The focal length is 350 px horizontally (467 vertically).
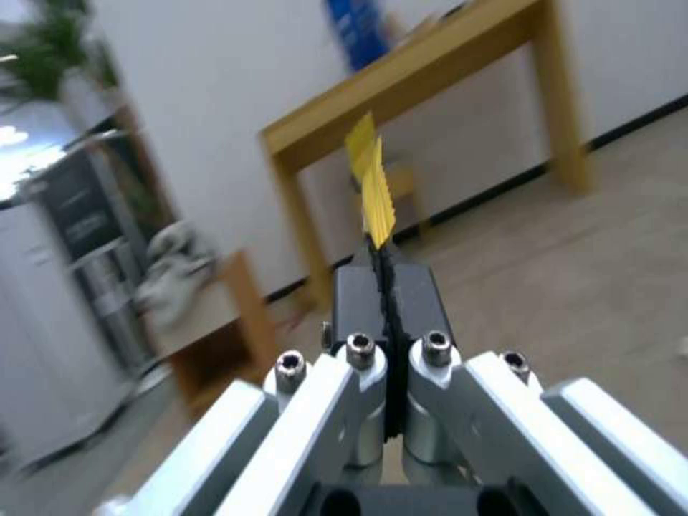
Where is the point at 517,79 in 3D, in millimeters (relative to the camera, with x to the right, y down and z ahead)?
(959, -755, 1943)

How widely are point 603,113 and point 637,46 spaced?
277 mm

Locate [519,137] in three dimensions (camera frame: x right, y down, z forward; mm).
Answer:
(996, -525, 1996)

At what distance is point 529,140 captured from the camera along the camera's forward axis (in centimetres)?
199.0

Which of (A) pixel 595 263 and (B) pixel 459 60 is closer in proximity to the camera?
(A) pixel 595 263

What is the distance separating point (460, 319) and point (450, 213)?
3.127ft

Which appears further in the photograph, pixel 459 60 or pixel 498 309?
pixel 459 60

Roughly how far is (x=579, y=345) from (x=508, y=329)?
0.685 feet

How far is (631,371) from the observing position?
0.808m

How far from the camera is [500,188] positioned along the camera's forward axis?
6.739 feet

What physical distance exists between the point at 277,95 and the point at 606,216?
5.189 ft

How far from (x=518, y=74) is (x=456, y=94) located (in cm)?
33.7

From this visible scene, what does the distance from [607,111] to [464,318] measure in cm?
140.4

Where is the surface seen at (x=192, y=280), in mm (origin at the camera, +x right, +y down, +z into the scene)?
(-536, 54, 1219)

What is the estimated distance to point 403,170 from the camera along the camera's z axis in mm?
2102

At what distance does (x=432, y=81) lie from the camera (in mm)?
1875

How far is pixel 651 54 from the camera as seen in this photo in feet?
5.973

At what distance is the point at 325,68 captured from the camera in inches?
72.41

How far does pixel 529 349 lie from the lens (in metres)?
1.003

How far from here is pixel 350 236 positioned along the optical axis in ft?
7.080
